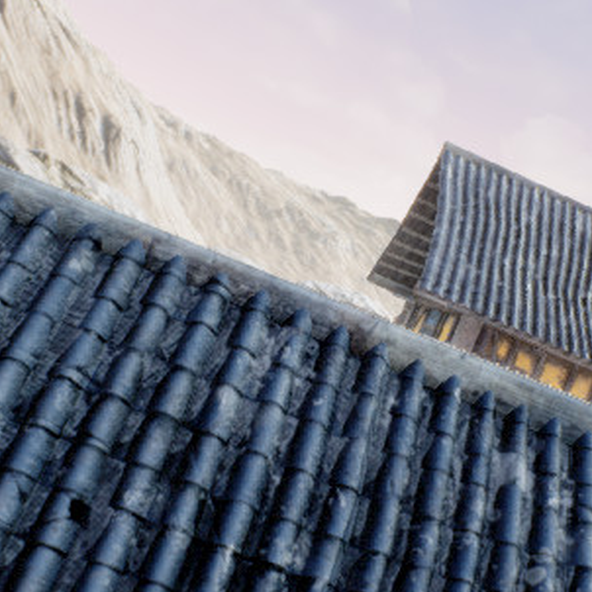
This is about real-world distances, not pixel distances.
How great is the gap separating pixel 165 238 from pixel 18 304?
25.4 inches

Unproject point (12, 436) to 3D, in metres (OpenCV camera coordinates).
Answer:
(-1.00, 0.51, 2.25)

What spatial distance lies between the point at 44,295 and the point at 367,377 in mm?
1365

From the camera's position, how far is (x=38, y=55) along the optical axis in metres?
66.2

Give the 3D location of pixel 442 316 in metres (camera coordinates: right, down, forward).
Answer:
(2.96, 0.46, 12.47)

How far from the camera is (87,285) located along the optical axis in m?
2.64

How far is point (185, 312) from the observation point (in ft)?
8.82

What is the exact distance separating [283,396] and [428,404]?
69 cm

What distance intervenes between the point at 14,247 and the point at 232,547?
58.2 inches

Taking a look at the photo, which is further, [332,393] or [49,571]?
[332,393]

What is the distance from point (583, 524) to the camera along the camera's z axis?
2.62m

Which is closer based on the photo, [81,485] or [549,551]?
[81,485]

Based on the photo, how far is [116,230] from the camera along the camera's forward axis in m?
2.75

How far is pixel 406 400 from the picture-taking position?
271 centimetres

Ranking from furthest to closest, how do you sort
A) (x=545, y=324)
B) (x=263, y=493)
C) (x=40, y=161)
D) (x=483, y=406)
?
(x=40, y=161) → (x=545, y=324) → (x=483, y=406) → (x=263, y=493)

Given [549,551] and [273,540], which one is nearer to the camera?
[273,540]

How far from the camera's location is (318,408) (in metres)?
2.57

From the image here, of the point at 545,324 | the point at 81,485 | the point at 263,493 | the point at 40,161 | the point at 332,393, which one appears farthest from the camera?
the point at 40,161

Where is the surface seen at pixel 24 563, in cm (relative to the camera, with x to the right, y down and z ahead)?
(-88, 88, 203)

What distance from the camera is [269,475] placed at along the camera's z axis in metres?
2.42

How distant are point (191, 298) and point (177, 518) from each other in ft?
3.07

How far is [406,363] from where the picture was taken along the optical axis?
2830mm

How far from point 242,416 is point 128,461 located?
1.54 feet
